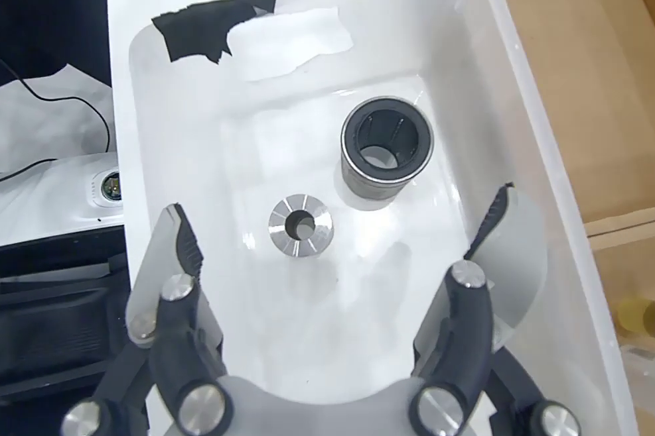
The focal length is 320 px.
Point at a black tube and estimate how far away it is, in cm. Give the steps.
Pixel: (379, 179)
Edges: (350, 113), (411, 179)
Size in the image = sqrt((411 - 350)**2 + (179 - 113)**2) = 90 px
Physical size ~ 5.0 cm
Distance = focal length * physical size / size in the image = 320 * 5.0 / 90 = 17.8 cm
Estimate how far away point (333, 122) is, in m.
0.250
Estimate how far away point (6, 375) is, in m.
0.471
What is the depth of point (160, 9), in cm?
27.4
